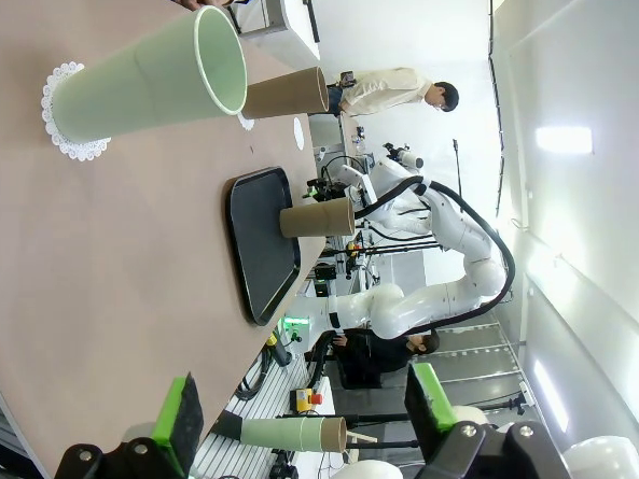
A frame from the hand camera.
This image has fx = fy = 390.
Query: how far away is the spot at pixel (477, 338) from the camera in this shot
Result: approx. 473.9 centimetres
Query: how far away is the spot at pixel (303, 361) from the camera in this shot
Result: approx. 140.4 centimetres
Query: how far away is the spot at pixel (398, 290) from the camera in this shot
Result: approx. 121.2 centimetres
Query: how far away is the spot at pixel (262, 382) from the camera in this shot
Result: approx. 100.9 centimetres
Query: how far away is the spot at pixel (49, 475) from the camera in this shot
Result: approx. 21.8 centimetres
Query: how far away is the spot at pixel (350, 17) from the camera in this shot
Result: approx. 283.0 centimetres
